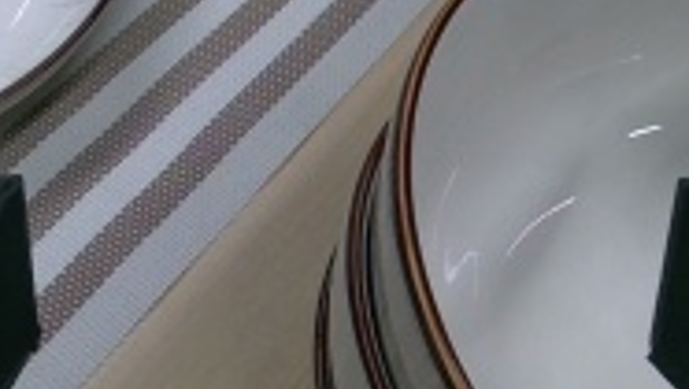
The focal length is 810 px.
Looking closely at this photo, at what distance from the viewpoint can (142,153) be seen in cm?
23.7

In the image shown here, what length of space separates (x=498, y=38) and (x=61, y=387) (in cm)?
14.1

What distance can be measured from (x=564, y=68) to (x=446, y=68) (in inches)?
1.39

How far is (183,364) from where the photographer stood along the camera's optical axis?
0.683 feet

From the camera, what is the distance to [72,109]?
0.24m

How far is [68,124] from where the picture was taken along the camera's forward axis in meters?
0.24

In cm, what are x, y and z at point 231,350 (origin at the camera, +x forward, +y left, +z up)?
(21.2, 3.0, -4.1)

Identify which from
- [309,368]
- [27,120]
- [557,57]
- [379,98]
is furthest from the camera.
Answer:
[379,98]

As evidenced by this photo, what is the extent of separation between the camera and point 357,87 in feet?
0.85

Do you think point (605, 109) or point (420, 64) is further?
point (605, 109)

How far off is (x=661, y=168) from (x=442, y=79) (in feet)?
0.21

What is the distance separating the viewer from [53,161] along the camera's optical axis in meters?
0.23

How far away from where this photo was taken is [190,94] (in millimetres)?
249

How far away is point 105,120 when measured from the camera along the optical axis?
240 millimetres

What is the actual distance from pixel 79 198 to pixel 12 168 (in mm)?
22

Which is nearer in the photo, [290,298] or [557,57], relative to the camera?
[557,57]

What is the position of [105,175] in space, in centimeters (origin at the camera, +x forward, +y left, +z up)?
(23.2, 7.0, 0.5)

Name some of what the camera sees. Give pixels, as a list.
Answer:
- top bowl (568, 153)
